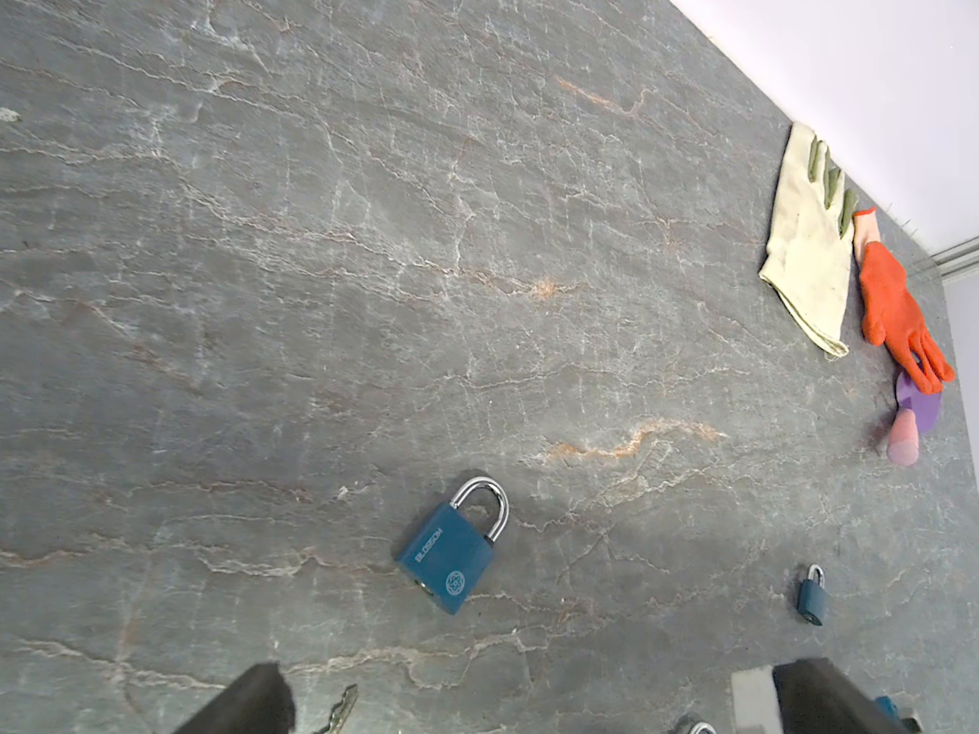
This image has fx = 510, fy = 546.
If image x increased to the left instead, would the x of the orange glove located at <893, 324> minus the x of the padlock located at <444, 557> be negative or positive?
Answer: negative
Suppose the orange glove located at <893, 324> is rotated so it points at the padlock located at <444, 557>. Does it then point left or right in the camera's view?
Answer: left
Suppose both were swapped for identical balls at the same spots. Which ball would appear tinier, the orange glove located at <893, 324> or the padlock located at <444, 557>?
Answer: the orange glove
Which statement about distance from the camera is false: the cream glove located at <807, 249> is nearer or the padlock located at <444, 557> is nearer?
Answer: the cream glove is nearer
